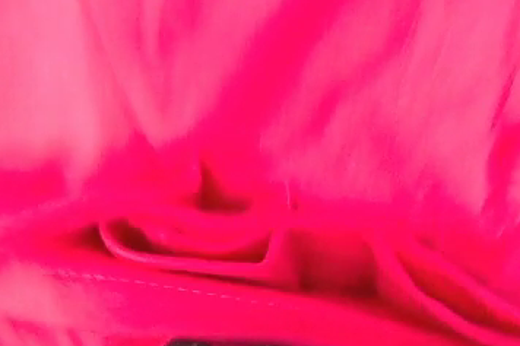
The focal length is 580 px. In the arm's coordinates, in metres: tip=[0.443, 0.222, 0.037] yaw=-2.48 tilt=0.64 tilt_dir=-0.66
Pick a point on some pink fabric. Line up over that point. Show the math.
Pink fabric: at (376, 137)
Where the gripper would land: (228, 329)
Error right in the image: about 0.034 m
Error up in the image: about 0.049 m
Image right, in the arm's axes = (cos(yaw), sin(yaw)) = (cos(-2.48), sin(-2.48)) = (-0.789, -0.614)
Image up, in the arm's axes = (-sin(yaw), cos(yaw)) = (0.614, -0.789)
Move = error right * image right + error up * image up = 0.034 * (-0.789, -0.614) + 0.049 * (0.614, -0.789) = (0.003, -0.060) m
Goal = tip + move = (0.443, 0.222) + (0.003, -0.060) = (0.446, 0.162) m
Distance to move = sqrt(0.003^2 + (-0.060)^2) = 0.060 m
Lined up already (within 0.02 m)? 0.060 >= 0.02, so no
